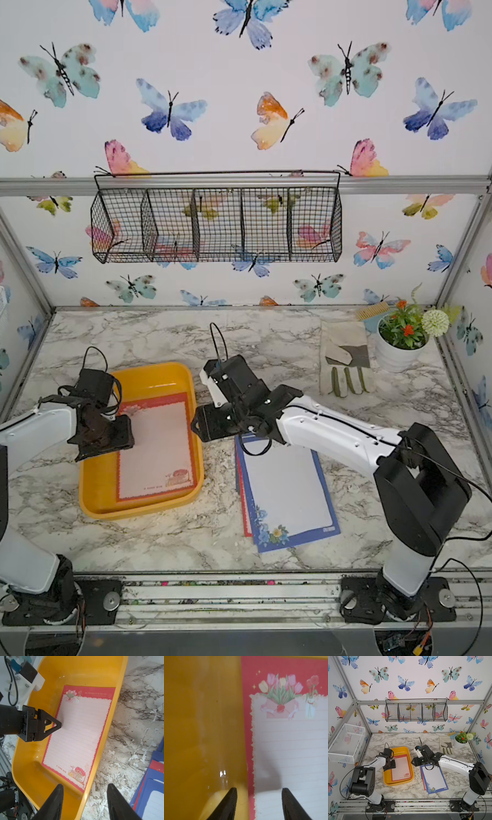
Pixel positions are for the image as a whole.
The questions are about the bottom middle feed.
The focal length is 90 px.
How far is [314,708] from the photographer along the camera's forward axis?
80mm

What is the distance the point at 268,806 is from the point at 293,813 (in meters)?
0.056

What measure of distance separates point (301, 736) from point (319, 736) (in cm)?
1.9

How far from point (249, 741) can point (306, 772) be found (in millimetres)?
75

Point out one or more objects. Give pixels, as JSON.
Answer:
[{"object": "bare box floor", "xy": [168, 727]}]

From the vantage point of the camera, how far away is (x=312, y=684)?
0.077 m

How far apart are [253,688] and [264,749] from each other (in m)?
0.055

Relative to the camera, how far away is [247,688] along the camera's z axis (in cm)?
8.2

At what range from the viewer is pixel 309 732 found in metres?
0.085

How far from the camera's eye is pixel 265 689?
0.262 ft

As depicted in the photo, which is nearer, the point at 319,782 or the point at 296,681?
the point at 296,681

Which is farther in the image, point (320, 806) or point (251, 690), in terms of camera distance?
point (320, 806)

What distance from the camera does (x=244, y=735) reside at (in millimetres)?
85

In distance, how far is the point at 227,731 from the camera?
0.085 meters

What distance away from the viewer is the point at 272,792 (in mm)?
104

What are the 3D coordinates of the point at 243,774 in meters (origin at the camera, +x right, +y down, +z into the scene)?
(-0.002, 0.035, 0.094)

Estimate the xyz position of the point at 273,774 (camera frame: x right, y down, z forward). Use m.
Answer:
(0.031, 0.039, 0.100)
